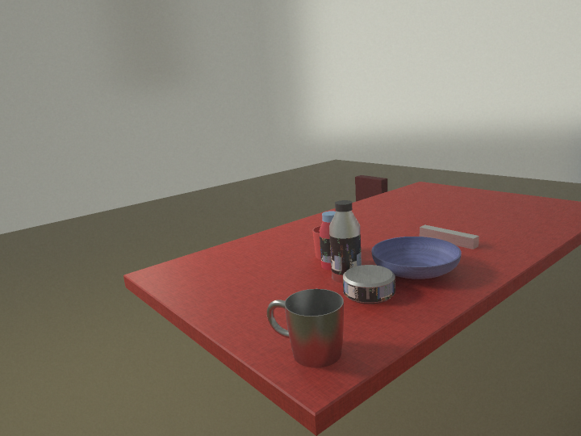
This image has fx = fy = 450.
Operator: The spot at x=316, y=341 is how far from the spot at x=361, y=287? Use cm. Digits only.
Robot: 18.1
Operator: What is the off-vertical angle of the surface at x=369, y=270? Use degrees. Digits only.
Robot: 90
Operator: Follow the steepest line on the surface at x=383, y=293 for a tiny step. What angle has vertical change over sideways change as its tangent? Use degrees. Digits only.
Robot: 90
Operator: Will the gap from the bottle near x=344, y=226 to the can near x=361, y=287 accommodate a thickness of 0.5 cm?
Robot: yes
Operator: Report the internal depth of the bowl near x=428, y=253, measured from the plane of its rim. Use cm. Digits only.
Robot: 3.8
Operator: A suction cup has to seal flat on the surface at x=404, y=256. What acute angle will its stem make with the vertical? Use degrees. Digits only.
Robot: 26
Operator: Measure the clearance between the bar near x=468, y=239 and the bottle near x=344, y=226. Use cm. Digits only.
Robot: 23.2
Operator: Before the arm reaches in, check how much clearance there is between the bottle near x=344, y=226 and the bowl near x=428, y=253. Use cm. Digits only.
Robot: 2.1
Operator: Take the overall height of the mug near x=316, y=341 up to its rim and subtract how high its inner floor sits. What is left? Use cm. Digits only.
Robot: 7.1
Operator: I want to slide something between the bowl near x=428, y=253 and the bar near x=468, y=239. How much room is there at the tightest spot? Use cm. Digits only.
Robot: 8.5
